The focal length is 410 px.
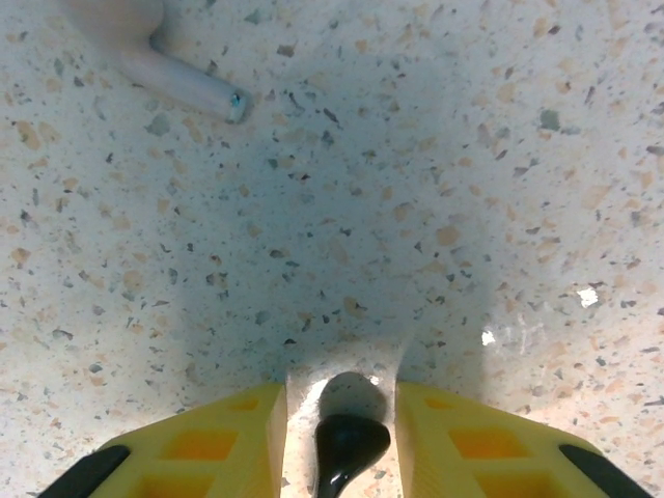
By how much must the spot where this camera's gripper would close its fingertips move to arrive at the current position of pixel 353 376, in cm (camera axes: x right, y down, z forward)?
(0.3, -0.7, -0.2)

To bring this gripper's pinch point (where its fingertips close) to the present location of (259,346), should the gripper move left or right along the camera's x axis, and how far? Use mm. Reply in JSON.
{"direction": "left", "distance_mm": 18}

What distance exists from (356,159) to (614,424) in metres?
0.08

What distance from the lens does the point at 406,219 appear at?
0.260ft

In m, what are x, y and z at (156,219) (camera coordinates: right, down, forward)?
(-0.036, -0.007, 0.082)

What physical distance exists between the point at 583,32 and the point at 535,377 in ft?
0.22

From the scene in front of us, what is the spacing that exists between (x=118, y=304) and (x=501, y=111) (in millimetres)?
87

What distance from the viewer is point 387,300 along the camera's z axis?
85mm

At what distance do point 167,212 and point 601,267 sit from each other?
0.09m

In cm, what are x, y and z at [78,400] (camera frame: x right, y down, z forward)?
(-6.2, 3.6, 9.7)

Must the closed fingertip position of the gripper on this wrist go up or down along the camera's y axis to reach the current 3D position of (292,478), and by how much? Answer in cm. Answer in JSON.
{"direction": "down", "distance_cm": 2.2}

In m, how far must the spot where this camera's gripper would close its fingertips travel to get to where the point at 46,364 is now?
0.07

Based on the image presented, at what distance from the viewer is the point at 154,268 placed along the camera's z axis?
8.5cm

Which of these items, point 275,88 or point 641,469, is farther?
point 641,469

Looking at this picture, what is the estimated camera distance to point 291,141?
76 millimetres

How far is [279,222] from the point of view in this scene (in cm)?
8.1

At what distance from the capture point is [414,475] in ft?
0.24

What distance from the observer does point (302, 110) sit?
0.243ft

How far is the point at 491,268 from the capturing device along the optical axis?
8.2 centimetres

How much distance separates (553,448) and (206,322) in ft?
0.23

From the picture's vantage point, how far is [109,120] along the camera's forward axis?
0.249 ft

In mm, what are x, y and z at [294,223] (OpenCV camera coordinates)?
(-8, -6, 81)

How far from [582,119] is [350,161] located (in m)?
0.04
